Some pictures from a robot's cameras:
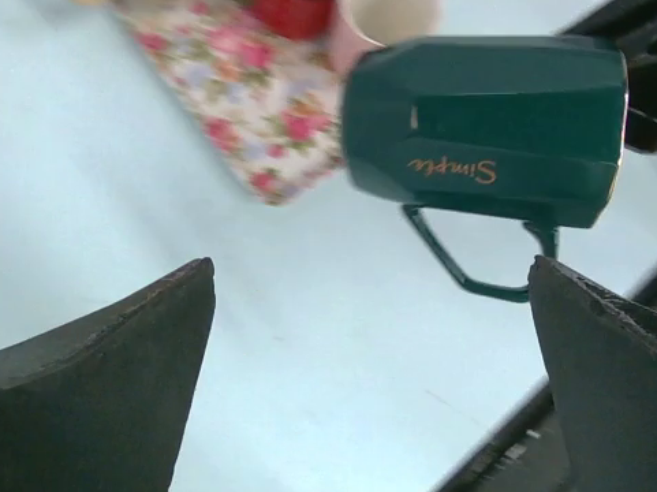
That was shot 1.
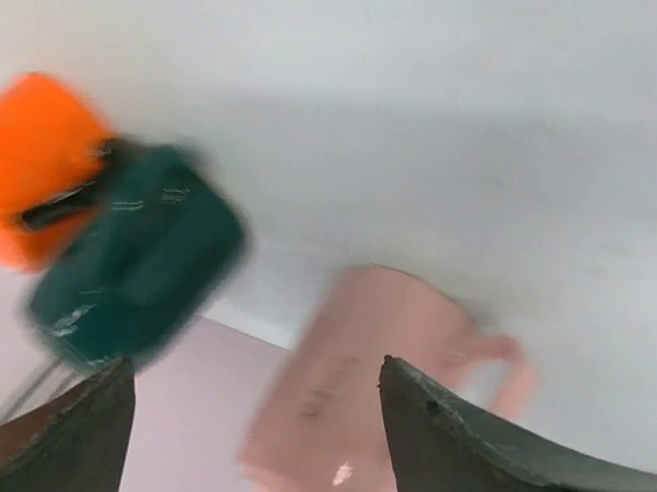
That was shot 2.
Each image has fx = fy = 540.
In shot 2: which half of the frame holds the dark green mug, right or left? left
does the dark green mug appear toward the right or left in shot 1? right
